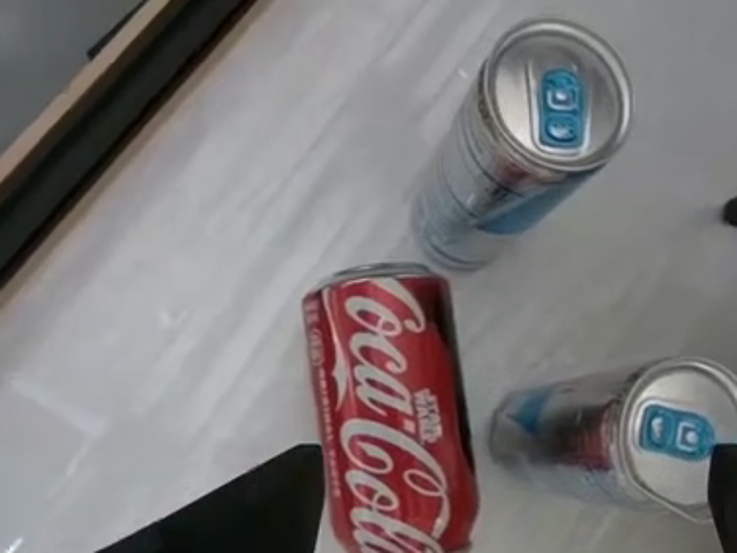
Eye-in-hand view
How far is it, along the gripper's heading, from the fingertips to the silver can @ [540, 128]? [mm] 116 mm
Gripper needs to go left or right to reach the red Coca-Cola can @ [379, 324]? left
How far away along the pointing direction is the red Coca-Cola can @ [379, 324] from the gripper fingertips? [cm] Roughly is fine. 14 cm
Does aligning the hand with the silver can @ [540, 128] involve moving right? yes
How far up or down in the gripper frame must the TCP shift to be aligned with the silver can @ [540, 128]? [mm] 56 mm up
